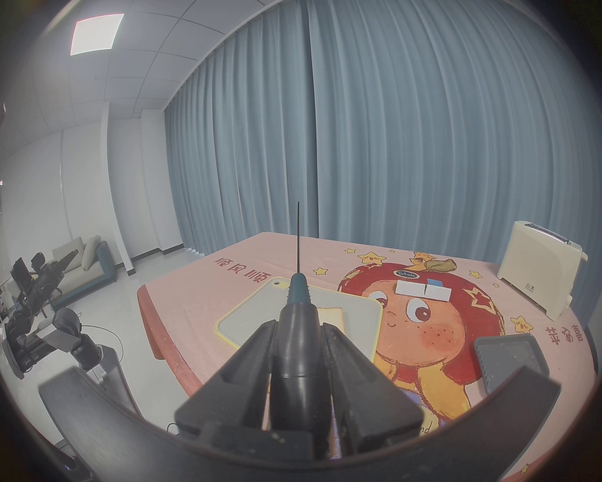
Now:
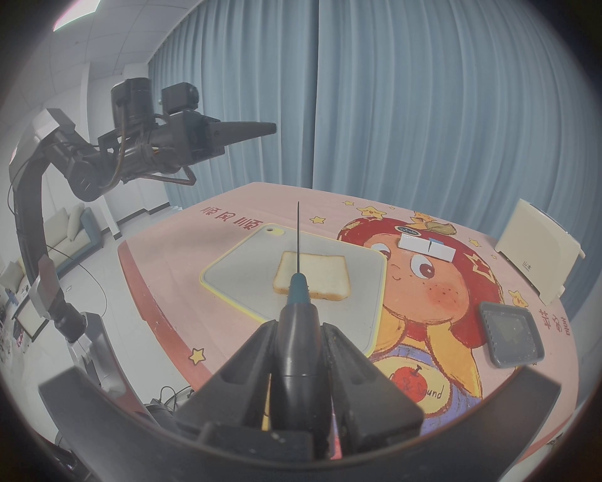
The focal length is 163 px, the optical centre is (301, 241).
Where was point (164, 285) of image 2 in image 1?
[183, 332]
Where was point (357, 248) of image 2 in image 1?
[355, 298]
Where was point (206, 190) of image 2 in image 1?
[219, 238]
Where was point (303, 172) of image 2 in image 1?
[309, 220]
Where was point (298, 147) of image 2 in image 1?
[303, 195]
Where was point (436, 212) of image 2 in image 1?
[440, 248]
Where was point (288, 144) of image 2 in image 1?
[294, 192]
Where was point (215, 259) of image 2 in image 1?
[228, 310]
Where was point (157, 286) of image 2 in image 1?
[177, 333]
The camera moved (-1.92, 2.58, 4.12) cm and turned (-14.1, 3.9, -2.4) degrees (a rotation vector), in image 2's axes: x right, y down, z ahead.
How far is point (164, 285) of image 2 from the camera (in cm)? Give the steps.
In image 1: (183, 332)
Lens distortion: too large to triangulate
Depth by eye: about 20.1 cm
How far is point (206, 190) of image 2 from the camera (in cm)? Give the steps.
In image 1: (219, 238)
Lens distortion: too large to triangulate
Depth by eye: about 177.1 cm
